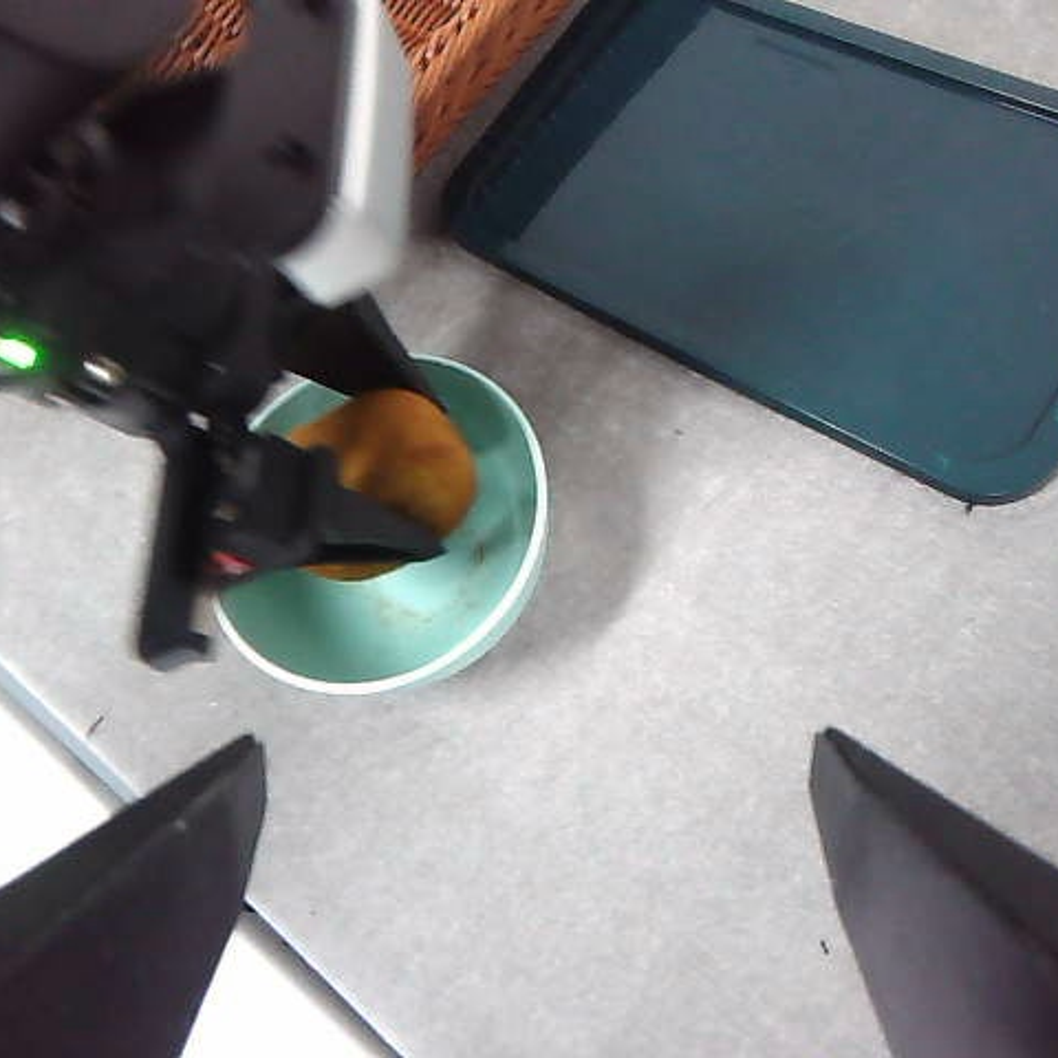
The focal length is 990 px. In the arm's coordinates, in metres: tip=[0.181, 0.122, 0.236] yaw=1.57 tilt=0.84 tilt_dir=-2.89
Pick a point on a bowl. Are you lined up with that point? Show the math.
Bowl: at (501, 552)
Where the gripper would land if it went straight down: (715, 903)
Offset right in the image: about -0.067 m
Offset up in the image: about 0.118 m
Image right, in the arm's axes = (cos(yaw), sin(yaw)) = (cos(1.57), sin(1.57)) = (0.001, 1.000)
Image up, in the arm's axes = (-sin(yaw), cos(yaw)) = (-1.000, 0.001)
Move = offset right * image right + offset up * image up = -0.067 * (0.001, 1.000) + 0.118 * (-1.000, 0.001) = (-0.118, -0.067) m
Goal = tip + move = (0.181, 0.122) + (-0.118, -0.067) = (0.063, 0.055) m
Length of the move = sqrt((-0.118)^2 + (-0.067)^2) = 0.136 m
Lined up (within 0.02 m)? 0.136 >= 0.02, so no
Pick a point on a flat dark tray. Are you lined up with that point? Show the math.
Flat dark tray: at (851, 219)
Where the gripper would land if it went straight down: (715, 903)
Offset right in the image: about 0.069 m
Offset up in the image: about 0.247 m
Image right, in the arm's axes = (cos(yaw), sin(yaw)) = (cos(1.57), sin(1.57)) = (0.001, 1.000)
Image up, in the arm's axes = (-sin(yaw), cos(yaw)) = (-1.000, 0.001)
Move = offset right * image right + offset up * image up = 0.069 * (0.001, 1.000) + 0.247 * (-1.000, 0.001) = (-0.247, 0.069) m
Goal = tip + move = (0.181, 0.122) + (-0.247, 0.069) = (-0.066, 0.191) m
Length of the move = sqrt((-0.247)^2 + 0.069^2) = 0.256 m
Lined up (within 0.02 m)? 0.256 >= 0.02, so no
